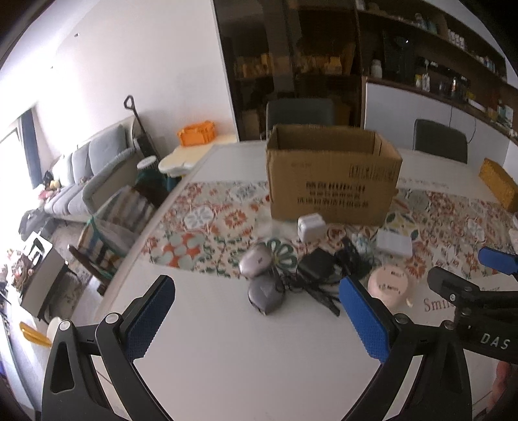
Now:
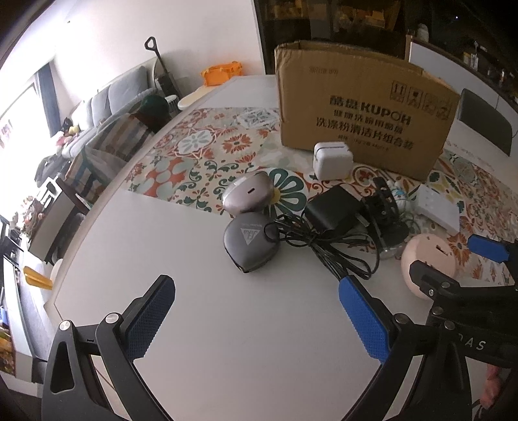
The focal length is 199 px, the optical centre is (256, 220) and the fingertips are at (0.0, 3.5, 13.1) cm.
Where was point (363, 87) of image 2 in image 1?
[329, 172]
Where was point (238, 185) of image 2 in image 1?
[249, 256]
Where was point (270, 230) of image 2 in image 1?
[279, 285]
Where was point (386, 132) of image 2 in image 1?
[348, 199]
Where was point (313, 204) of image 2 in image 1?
[303, 262]
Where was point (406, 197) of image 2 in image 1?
[367, 243]
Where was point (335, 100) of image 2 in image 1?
[310, 184]
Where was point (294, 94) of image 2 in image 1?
[279, 183]
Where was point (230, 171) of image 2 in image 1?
[236, 244]
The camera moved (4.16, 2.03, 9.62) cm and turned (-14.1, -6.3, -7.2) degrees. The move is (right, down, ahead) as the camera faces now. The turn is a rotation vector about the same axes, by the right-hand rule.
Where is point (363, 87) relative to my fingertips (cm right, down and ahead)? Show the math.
In image 1: (329, 172)
Lens distortion: too large to triangulate
Depth by eye ≈ 15.7 cm
Right of the camera ≈ 11.6 cm
Down from the camera ≈ -14.4 cm
From the fingertips = (right, down, depth) - fingertips = (11.6, -14.4, 15.7) - (0.0, 3.5, 13.1) = (11.6, -17.9, 2.6) cm
Between the fingers? no
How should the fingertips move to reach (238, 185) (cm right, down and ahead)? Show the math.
In image 1: (249, 256)
Lens distortion: small
Without the rotation = (249, 256) rotated by (14.1, 6.3, 7.2) degrees = (270, 207)
Shift in x = 270 - 238 = 32 px
Pixels from centre = 270 - 256 = 14 px
Depth = (focal length * move right - pixels from centre * move ahead) / shift = (199 * 4.16 - 14 * 9.62) / 32 = (827.84 - 134.68) / 32 = 693.16 / 32 = 21.7 cm
Right of the camera ≈ -2.1 cm
Down from the camera ≈ -3.9 cm
From the fingertips = (right, down, depth) - fingertips = (-2.1, -3.9, 21.7) - (0.0, 3.5, 13.1) = (-2.1, -7.4, 8.6) cm
Between the fingers? no
